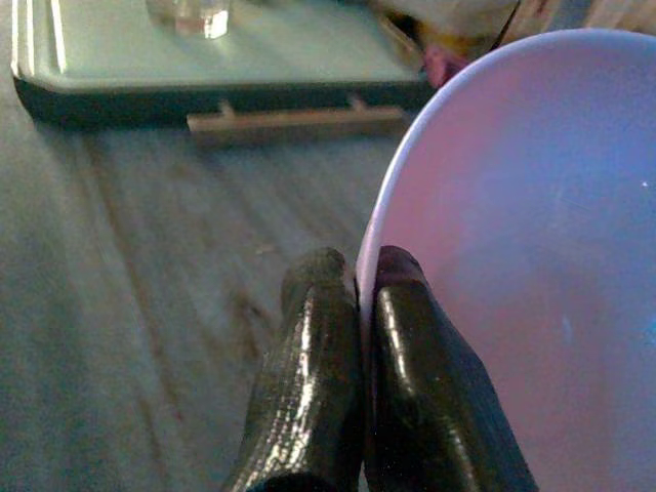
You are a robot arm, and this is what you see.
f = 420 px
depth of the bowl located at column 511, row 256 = 125 mm
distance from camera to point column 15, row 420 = 119 mm
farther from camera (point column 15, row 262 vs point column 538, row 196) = point column 15, row 262
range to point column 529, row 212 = 125 mm
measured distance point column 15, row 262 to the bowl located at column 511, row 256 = 173 mm
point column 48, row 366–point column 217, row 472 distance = 64 mm
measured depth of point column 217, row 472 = 119 mm
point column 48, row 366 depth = 131 mm
